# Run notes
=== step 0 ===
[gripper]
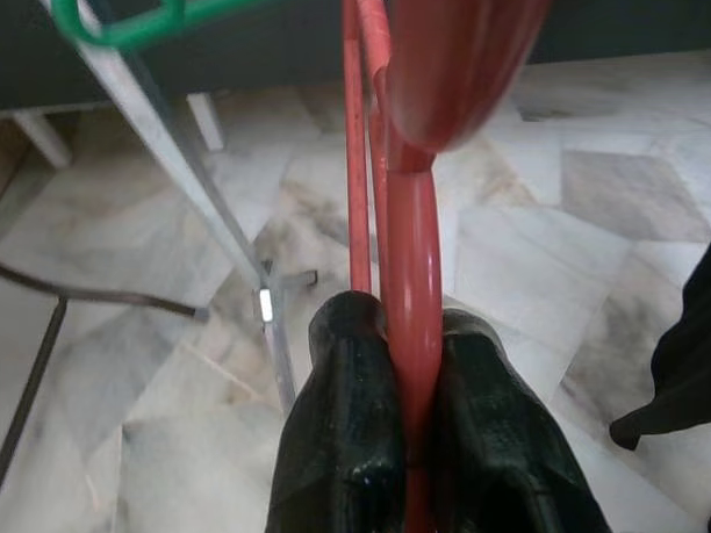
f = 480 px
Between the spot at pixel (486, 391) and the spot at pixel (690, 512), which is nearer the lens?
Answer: spot at pixel (486, 391)
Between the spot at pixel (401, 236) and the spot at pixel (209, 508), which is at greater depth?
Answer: spot at pixel (209, 508)
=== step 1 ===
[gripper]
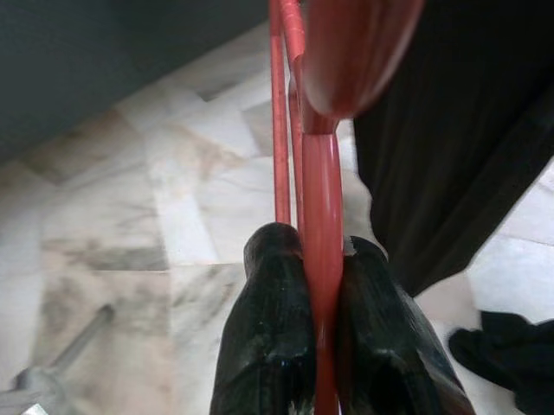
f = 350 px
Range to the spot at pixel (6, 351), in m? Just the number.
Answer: 0.779
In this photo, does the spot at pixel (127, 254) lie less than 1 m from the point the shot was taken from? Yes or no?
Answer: yes
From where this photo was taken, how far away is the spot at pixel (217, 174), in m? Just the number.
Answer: 0.955
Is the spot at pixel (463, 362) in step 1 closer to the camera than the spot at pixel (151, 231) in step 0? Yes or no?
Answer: yes
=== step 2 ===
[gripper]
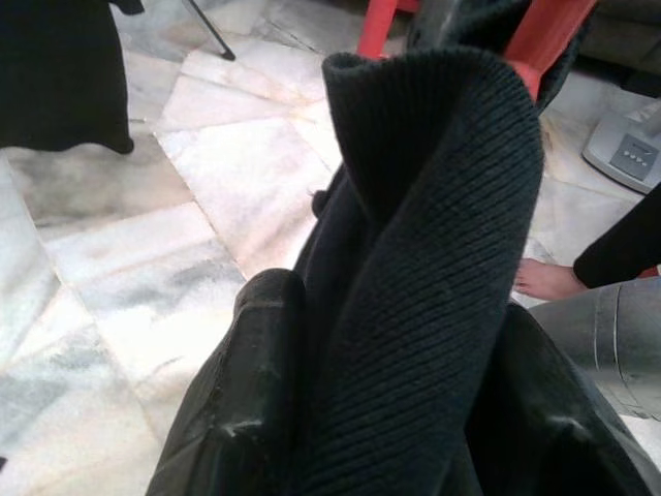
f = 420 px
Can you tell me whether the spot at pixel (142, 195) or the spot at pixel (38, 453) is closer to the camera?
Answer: spot at pixel (38, 453)
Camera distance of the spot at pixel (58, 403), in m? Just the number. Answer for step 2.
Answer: 0.705
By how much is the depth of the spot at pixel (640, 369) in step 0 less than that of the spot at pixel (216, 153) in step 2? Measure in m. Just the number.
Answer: 0.240
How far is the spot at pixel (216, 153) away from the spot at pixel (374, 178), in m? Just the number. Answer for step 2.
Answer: 1.022
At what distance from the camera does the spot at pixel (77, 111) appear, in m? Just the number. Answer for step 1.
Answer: 0.823
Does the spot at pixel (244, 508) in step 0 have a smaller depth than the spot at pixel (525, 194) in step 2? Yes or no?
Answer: no
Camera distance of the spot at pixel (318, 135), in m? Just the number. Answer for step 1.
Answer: 0.074
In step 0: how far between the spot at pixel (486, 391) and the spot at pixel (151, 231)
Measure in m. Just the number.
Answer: 1.079
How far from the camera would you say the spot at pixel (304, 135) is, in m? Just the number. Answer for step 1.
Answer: 0.076
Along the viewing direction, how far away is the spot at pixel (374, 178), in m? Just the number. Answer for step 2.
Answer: 0.072
